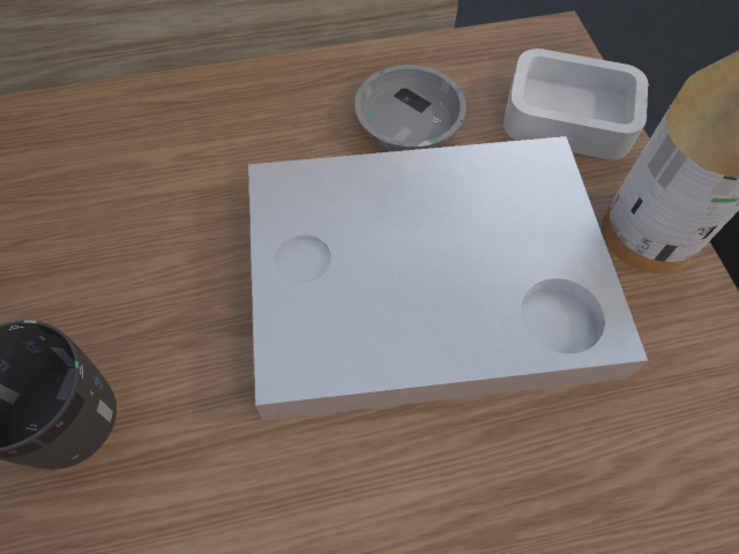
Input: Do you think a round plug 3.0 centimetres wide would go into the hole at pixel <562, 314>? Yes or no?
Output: yes
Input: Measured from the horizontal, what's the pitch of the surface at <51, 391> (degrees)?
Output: 0
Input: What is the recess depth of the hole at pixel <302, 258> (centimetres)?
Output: 0.4
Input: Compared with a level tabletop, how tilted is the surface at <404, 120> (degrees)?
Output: 0
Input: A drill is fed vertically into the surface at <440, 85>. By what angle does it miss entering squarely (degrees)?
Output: 69
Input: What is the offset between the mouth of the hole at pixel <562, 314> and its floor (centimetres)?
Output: 1.3
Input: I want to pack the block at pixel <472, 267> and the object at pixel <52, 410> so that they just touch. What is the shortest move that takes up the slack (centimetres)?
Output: 7.9
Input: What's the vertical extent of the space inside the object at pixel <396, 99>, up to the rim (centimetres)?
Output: 1.4
